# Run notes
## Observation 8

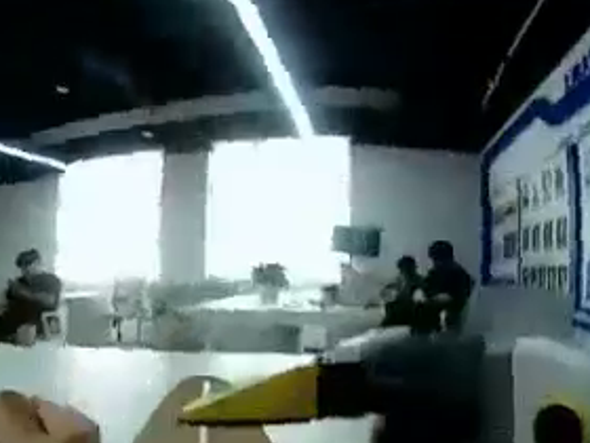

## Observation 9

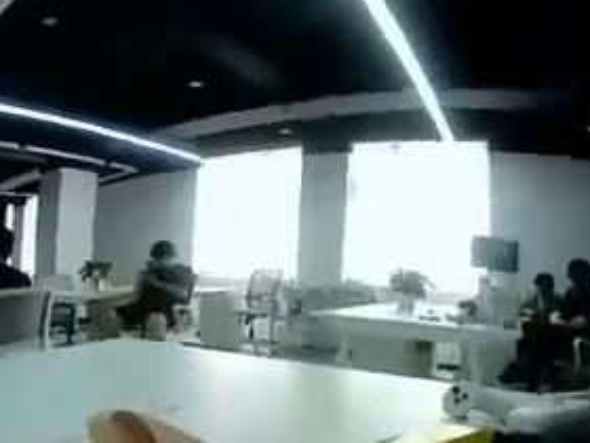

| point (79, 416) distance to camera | 0.56 m |
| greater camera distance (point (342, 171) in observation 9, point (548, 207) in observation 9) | point (342, 171) in observation 9 |
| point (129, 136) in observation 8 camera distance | 4.81 m |
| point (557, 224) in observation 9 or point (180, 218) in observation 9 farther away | point (180, 218) in observation 9 |
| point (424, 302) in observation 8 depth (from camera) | 3.33 m |
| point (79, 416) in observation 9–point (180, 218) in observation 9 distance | 4.89 m |
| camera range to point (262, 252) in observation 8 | 4.65 m |
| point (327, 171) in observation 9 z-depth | 4.93 m |
